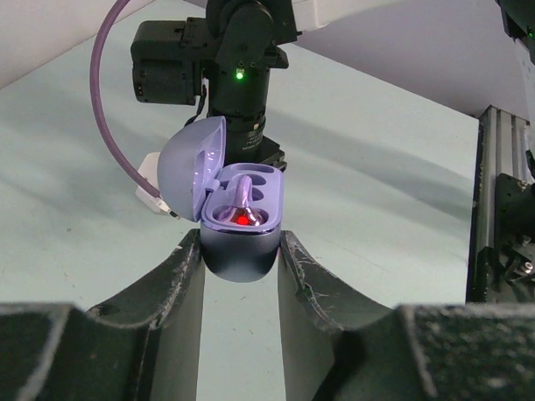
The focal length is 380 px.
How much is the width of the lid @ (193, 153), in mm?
I'd estimate 21 millimetres.
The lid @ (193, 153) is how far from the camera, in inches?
Roughly 4.7 inches from the viewpoint.
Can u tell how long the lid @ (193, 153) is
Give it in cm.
Around 3.4 centimetres, longest side.
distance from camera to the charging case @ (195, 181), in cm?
The camera is 11.8 centimetres from the charging case @ (195, 181).
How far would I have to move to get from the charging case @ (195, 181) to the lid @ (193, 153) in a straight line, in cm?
Just about 0.9 centimetres.
